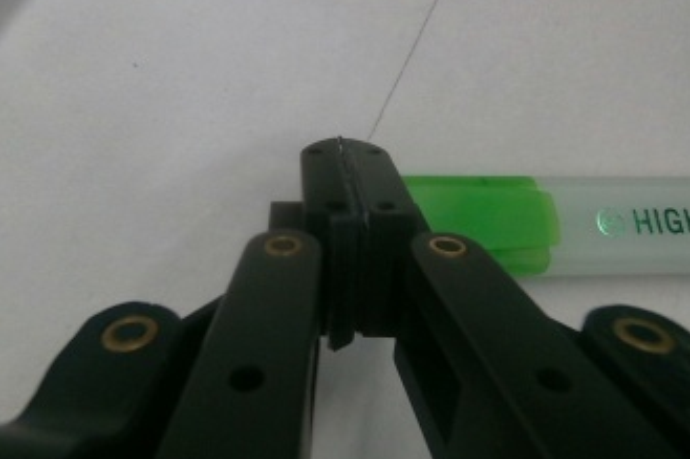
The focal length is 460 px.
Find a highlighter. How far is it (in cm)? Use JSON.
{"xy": [556, 227], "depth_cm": 10.9}
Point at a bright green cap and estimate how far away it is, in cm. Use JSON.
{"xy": [491, 208], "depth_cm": 9.8}
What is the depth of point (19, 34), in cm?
11.1
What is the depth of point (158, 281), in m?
0.100
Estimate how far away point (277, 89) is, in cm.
11.7
